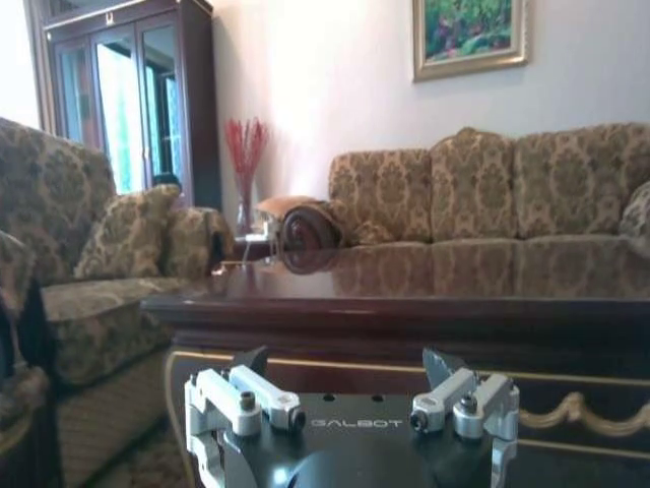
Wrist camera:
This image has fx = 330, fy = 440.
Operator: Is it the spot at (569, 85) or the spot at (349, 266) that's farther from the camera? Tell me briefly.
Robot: The spot at (569, 85), I'd say.
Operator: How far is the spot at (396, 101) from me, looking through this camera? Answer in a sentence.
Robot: I'd estimate 2.6m.
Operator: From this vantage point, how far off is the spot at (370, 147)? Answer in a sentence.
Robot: The depth is 2.7m.
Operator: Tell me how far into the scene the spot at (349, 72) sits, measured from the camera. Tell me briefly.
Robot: 2.7m or so.
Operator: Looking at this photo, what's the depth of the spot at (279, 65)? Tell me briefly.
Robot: Around 2.9m.
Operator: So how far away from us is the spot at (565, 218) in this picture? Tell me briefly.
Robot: About 2.0m.
